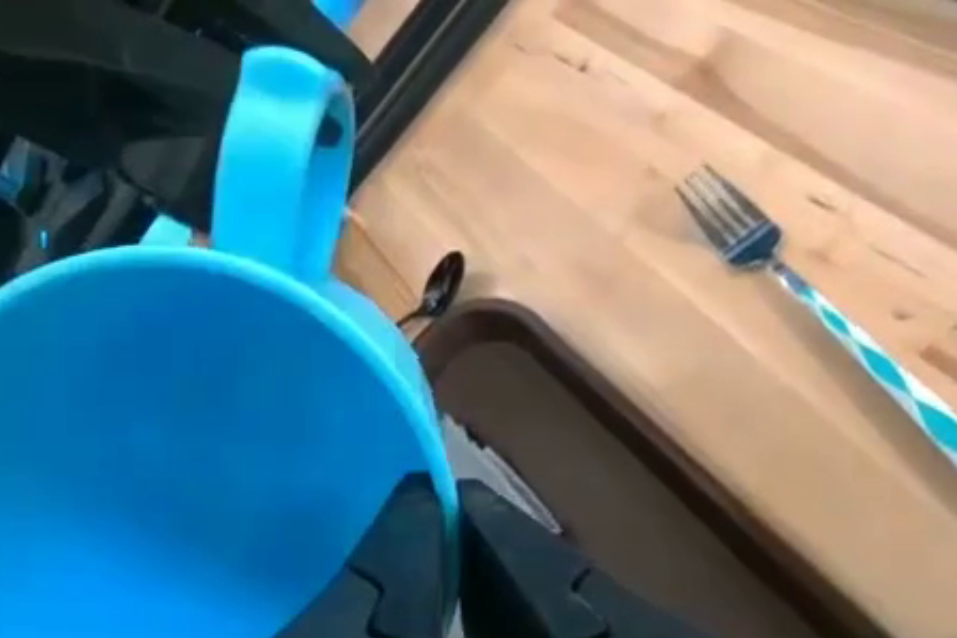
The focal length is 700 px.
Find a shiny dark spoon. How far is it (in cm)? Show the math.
Pixel: (447, 276)
Edges: (421, 317), (463, 255)
Apparent size = √((463 - 421)² + (317 - 255)²) = 75 px
True size ≈ 5.2 cm
Distance from the camera = focal length · true size / apparent size = 700 · 5.2 / 75 = 48.5 cm
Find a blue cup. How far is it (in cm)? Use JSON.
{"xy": [161, 427], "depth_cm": 12.7}
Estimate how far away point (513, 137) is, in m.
0.493
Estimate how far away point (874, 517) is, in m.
0.294
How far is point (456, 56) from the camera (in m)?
0.557
